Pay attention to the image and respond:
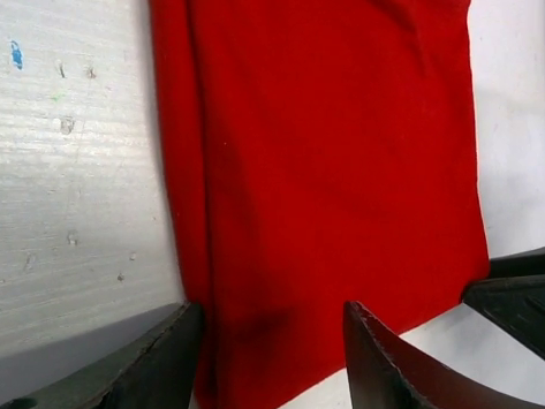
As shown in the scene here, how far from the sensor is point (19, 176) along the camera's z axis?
115 millimetres

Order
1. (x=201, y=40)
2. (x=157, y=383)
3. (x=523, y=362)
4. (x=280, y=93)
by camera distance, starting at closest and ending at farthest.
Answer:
(x=157, y=383) → (x=201, y=40) → (x=280, y=93) → (x=523, y=362)

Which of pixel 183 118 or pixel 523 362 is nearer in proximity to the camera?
pixel 183 118

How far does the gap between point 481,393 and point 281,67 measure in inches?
5.17

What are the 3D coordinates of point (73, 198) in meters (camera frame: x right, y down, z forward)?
(-0.054, -0.001, 0.124)

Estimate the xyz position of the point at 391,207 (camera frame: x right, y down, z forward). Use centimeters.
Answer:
(5.8, 0.2, 21.7)

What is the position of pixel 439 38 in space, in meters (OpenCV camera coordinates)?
(0.097, -0.096, 0.261)

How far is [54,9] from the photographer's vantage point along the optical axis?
0.122 metres

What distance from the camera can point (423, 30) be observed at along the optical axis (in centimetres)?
24.5

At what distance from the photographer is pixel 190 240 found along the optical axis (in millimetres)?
145

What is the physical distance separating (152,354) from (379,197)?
0.461ft

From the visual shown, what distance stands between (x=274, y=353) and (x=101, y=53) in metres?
0.112

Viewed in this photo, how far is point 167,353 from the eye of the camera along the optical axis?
105 mm

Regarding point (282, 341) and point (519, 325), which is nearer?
point (282, 341)

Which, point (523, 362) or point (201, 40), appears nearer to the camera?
point (201, 40)

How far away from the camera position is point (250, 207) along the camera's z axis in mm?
155

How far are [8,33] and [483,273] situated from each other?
268mm

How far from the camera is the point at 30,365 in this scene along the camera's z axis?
0.115m

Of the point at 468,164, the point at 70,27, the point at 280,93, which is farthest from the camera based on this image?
the point at 468,164

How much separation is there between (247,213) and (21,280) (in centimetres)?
7.0

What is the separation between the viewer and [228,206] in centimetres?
15.0

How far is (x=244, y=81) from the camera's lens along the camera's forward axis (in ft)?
0.513

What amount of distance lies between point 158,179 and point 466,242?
195mm
